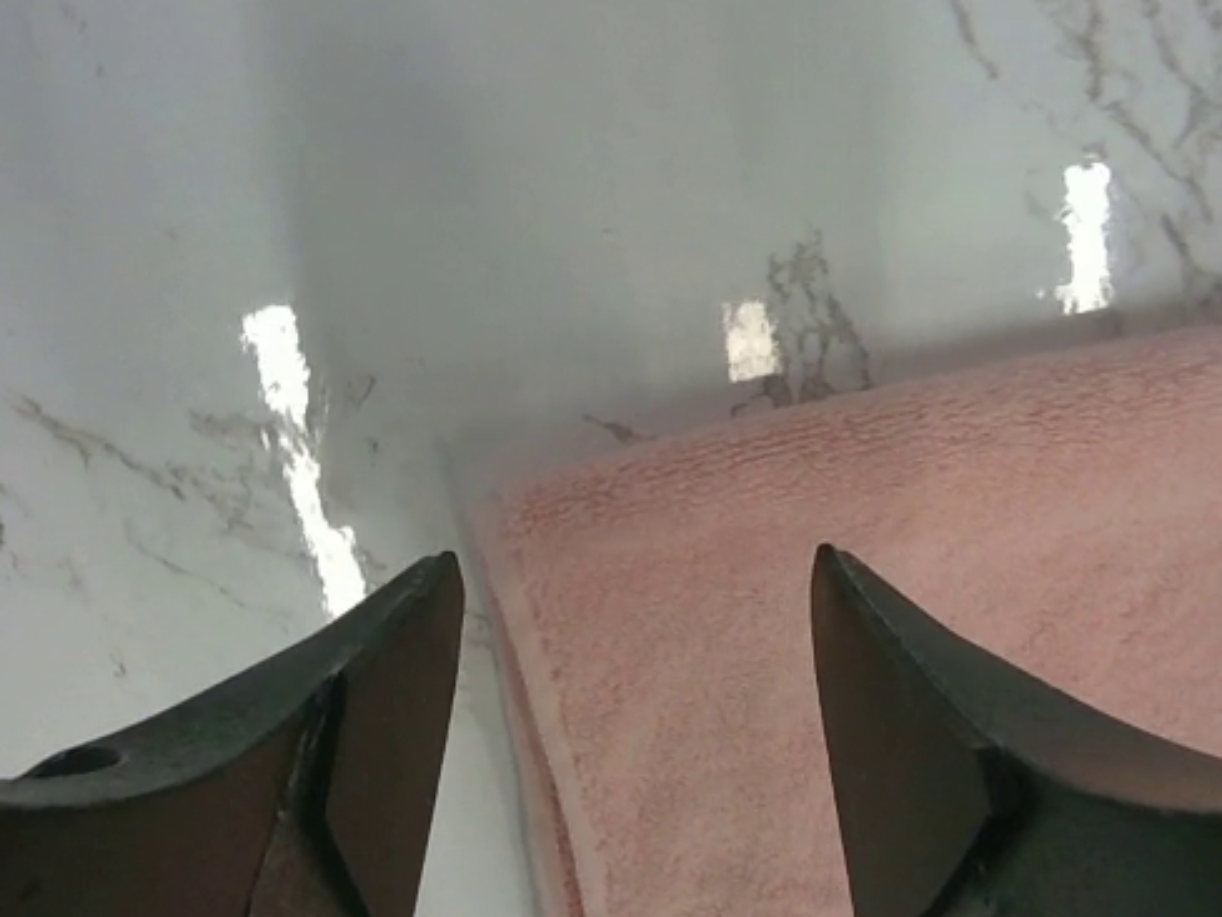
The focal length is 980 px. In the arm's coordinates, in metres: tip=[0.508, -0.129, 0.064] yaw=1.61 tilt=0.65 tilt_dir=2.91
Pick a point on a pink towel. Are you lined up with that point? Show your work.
Pink towel: at (1175, 524)
Going straight down, the gripper lands at: (590, 487)
Offset right in the image ≈ 0.127 m
Offset up in the image ≈ -0.016 m
Image right, in the arm's axes = (cos(yaw), sin(yaw)) = (cos(1.61), sin(1.61)) = (-0.039, 0.999)
Image up, in the arm's axes = (-sin(yaw), cos(yaw)) = (-0.999, -0.039)
Move = offset right * image right + offset up * image up = 0.127 * (-0.039, 0.999) + (-0.016) * (-0.999, -0.039) = (0.011, 0.127) m
Goal = tip + move = (0.508, -0.129) + (0.011, 0.127) = (0.519, -0.002) m
Length of the move = sqrt(0.011^2 + 0.127^2) = 0.127 m
Lined up (within 0.02 m)? 0.127 >= 0.02, so no
